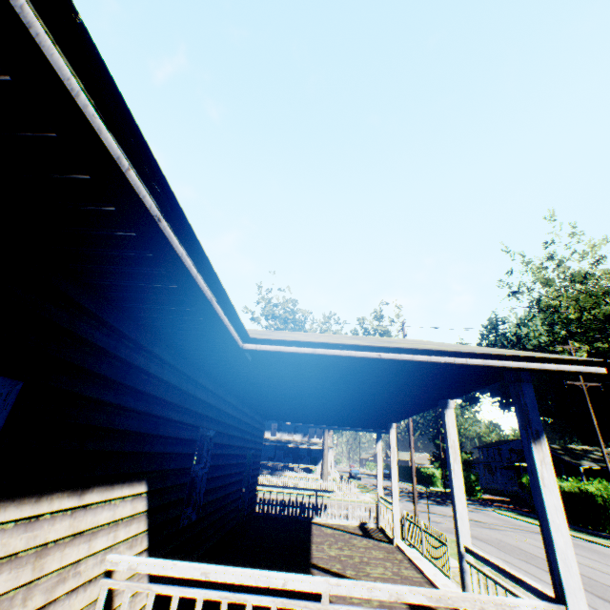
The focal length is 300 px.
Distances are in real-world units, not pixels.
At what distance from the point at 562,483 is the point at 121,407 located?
33.8 metres

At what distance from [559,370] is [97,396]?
5.11m

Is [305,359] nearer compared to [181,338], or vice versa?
[181,338]

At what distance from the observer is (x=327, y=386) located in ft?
19.9

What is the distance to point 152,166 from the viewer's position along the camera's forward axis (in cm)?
151

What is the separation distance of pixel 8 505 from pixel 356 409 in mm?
7402

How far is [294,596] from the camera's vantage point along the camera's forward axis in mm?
5379

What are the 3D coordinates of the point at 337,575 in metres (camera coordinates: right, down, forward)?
(0.70, 5.77, 6.52)

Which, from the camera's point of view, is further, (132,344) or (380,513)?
(380,513)

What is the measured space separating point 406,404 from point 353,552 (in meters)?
4.55

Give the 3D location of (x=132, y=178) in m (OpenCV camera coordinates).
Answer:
(-0.85, -0.62, 1.50)

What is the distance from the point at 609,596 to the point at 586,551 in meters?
8.11

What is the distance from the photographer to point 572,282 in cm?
2939

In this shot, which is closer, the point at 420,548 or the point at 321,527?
the point at 321,527

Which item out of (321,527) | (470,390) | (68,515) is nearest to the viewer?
(68,515)

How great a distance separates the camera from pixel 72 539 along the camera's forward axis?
2.85 meters

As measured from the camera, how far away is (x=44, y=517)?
99.6 inches

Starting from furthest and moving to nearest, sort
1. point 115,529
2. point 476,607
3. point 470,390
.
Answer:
point 470,390
point 115,529
point 476,607

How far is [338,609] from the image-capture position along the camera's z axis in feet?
10.2

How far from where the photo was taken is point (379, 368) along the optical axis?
4.59 meters

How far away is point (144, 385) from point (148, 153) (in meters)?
3.26

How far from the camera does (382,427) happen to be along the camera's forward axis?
40.9 ft

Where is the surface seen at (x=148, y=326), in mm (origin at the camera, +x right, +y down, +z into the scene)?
(-1911, 261, 3717)
